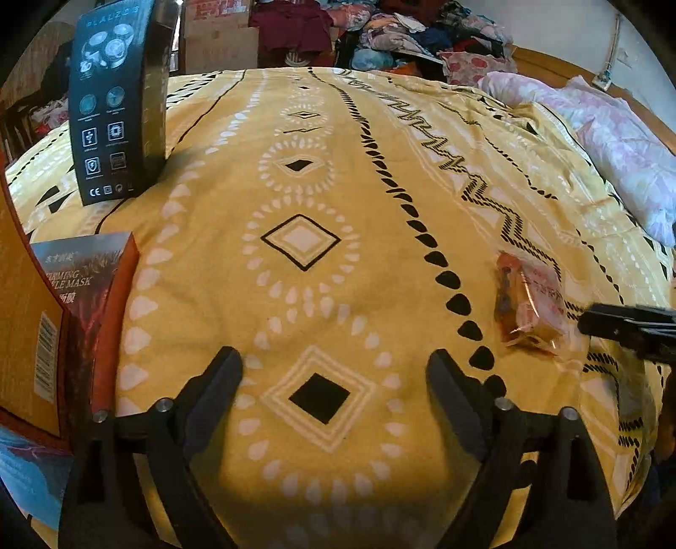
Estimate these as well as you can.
1. Checking: how far is pixel <443, 101> from my camera right now in cm?
65.6 cm.
2. Find a yellow patterned bedspread. Give the pixel, then the depth in cm. Don't guess: give none if it isn't shown.
<320, 202>, 18.7 cm
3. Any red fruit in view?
nope
